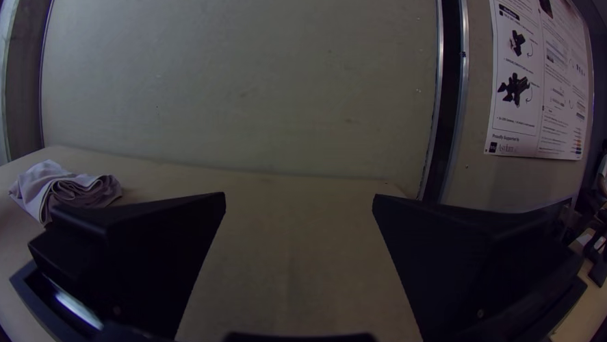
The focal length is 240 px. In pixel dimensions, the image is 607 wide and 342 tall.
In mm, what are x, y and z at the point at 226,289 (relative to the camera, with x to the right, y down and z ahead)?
(-82, 132, 225)

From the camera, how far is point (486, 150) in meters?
0.568

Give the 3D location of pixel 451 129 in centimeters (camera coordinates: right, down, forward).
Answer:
(41.0, -10.3, 55.1)

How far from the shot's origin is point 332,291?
0.786 feet

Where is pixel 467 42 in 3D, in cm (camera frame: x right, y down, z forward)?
(45.7, -33.4, 45.7)

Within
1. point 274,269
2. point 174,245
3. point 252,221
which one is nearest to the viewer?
point 174,245

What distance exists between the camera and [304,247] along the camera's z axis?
12.33 inches

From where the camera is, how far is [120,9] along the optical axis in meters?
0.419

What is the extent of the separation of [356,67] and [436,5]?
318mm

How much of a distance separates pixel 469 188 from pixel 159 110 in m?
0.936

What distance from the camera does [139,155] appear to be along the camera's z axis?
56.8 centimetres

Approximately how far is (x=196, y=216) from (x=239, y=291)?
7.34 inches

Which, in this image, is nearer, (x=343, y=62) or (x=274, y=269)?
(x=274, y=269)

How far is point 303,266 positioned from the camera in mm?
278

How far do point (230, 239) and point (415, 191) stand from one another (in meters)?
0.514

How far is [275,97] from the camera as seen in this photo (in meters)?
0.527

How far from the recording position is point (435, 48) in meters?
0.486

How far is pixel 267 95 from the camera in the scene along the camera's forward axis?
526 millimetres

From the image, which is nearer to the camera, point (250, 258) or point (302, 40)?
point (250, 258)

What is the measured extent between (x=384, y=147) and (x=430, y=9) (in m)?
0.402

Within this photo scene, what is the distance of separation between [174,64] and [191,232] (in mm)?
584

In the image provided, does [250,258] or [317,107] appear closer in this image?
[250,258]

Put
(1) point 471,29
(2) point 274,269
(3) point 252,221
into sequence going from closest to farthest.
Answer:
(2) point 274,269, (3) point 252,221, (1) point 471,29
